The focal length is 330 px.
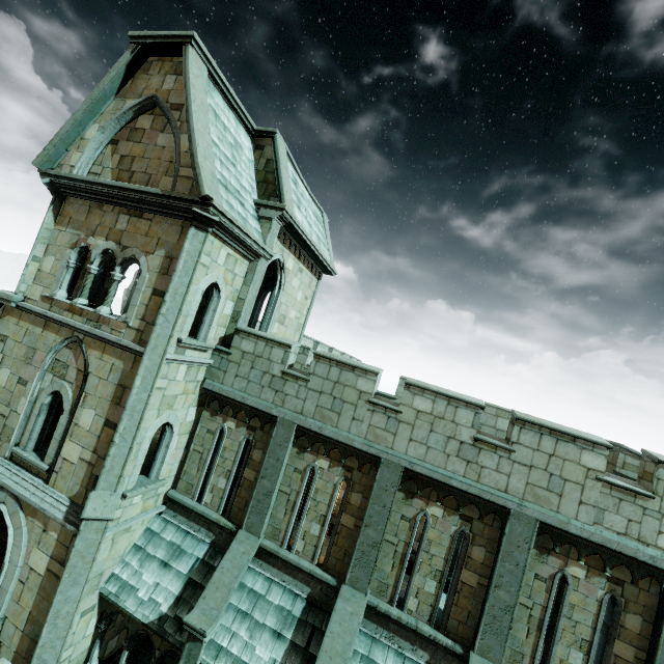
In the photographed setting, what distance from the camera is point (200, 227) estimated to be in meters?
8.83

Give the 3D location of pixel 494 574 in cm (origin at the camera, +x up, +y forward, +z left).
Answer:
(-568, 779, -381)

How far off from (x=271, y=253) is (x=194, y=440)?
6716mm

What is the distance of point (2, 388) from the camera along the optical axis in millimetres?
9961

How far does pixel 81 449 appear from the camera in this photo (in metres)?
8.80

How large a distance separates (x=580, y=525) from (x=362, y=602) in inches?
216

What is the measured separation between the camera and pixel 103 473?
8266mm

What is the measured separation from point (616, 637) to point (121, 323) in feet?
45.8

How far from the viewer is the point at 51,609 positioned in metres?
7.74

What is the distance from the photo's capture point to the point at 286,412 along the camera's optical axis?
9828mm

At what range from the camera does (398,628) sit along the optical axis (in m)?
8.31

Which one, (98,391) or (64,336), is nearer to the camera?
(98,391)

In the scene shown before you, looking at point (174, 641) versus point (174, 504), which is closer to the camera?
point (174, 641)

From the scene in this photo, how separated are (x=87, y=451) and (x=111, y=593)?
13.1 feet

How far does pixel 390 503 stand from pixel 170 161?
11298 millimetres

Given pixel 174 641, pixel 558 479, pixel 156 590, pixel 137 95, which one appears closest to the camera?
pixel 558 479

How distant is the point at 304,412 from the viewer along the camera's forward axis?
9703mm

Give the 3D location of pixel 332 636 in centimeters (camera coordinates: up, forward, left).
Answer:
(-722, 787, -1)

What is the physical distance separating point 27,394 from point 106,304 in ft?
11.7

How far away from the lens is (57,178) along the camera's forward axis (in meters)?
10.2

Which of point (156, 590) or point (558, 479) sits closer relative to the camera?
point (558, 479)

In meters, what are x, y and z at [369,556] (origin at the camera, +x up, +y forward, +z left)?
(-5.80, 8.57, -0.98)

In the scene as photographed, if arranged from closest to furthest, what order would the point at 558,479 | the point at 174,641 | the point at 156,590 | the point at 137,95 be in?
the point at 558,479
the point at 174,641
the point at 156,590
the point at 137,95
